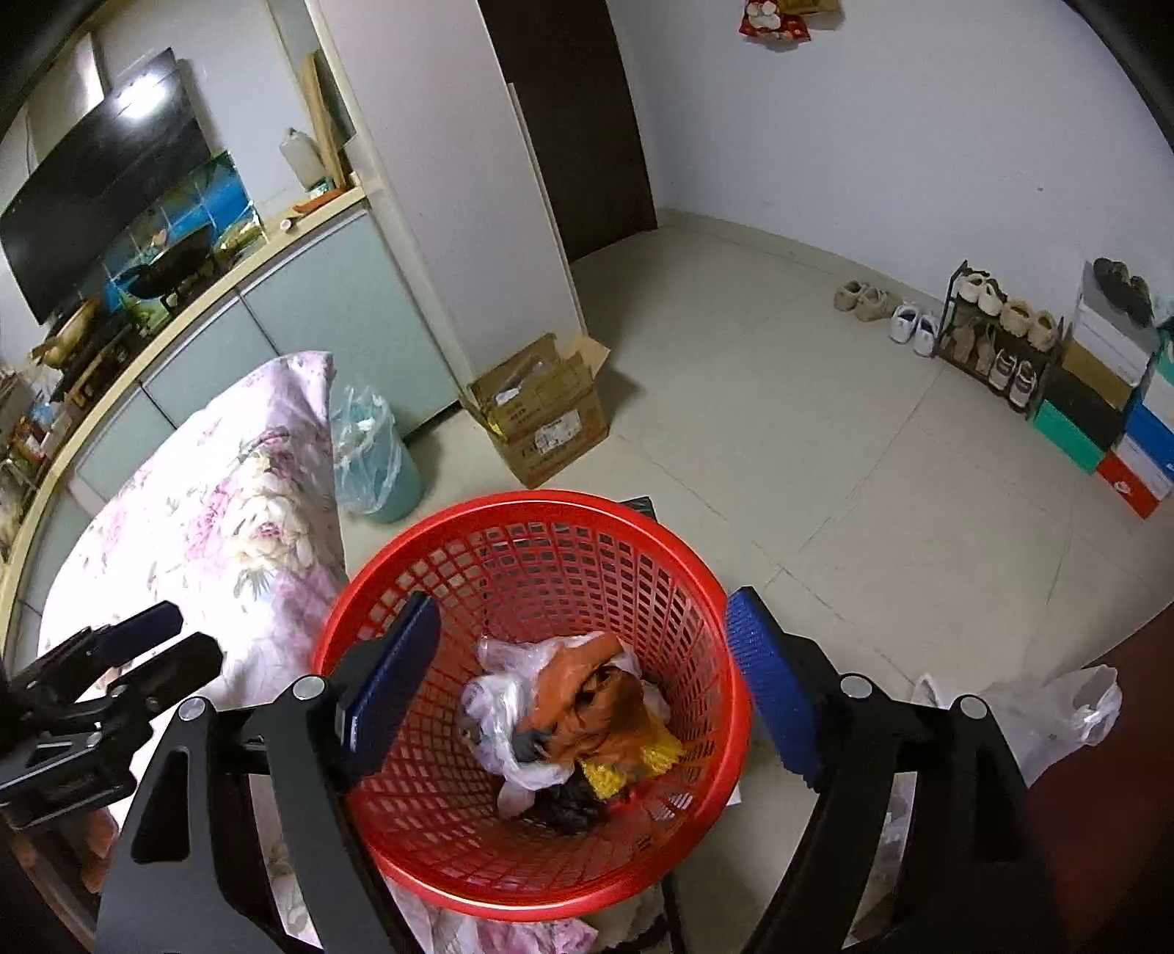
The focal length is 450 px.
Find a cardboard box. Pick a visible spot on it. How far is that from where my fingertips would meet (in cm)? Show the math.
Where the fingertips would meet: pixel (586, 607), depth ~ 12.9 cm
Cardboard box: pixel (540, 409), depth ~ 101.2 cm
Ahead = object depth - fingertip depth = 101.2 - 12.9 = 88.3 cm
Right of the fingertips ~ -9.7 cm
Down from the fingertips ~ -20.3 cm
Distance = sqrt(ahead**2 + right**2 + down**2) = sqrt(88.3**2 + (-9.7)**2 + (-20.3)**2) = 91.1 cm
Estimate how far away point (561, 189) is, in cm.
171.3
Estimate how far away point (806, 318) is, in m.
1.329
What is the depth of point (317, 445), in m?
0.388
